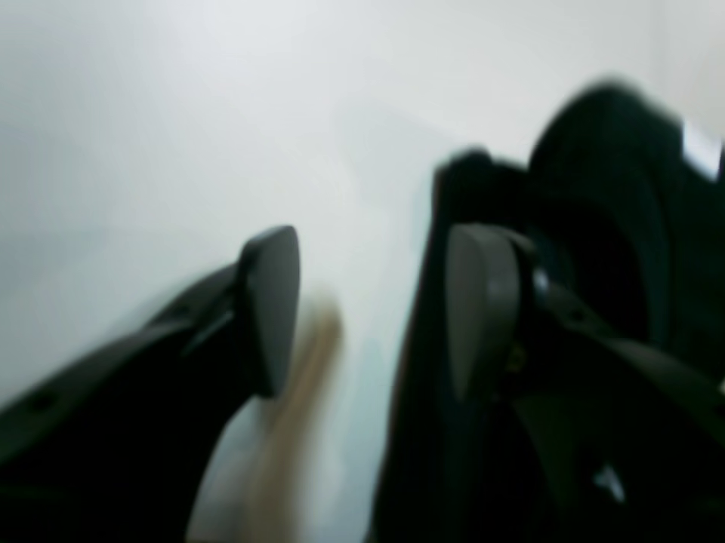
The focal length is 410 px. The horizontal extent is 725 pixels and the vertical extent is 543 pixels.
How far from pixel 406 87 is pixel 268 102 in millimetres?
59

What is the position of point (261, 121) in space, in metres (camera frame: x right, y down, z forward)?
(-0.035, -0.053, 0.146)

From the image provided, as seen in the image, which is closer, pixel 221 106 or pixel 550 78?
pixel 221 106

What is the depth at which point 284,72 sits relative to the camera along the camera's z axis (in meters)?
0.147

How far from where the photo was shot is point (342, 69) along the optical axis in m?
0.156

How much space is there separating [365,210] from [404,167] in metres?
0.026

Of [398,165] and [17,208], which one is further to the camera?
[398,165]

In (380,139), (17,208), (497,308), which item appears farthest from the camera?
(380,139)

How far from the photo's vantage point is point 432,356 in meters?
0.190

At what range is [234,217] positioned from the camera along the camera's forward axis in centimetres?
14.8

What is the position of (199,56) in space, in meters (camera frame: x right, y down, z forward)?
(-0.052, -0.069, 0.134)

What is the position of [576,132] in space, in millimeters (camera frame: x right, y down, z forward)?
(119, -77, 223)

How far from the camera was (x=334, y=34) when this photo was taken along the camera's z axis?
0.502ft

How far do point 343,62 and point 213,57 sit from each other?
0.047 metres

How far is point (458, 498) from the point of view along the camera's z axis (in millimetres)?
201

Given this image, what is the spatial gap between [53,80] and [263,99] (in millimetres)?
59

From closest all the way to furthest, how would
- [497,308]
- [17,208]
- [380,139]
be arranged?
[497,308] → [17,208] → [380,139]

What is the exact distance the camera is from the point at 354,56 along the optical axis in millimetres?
158

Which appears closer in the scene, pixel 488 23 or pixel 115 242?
pixel 115 242

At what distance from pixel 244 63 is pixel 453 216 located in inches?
4.16

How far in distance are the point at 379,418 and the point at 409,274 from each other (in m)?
0.069

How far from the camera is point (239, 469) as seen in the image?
0.163 meters

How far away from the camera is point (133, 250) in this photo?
0.134 m
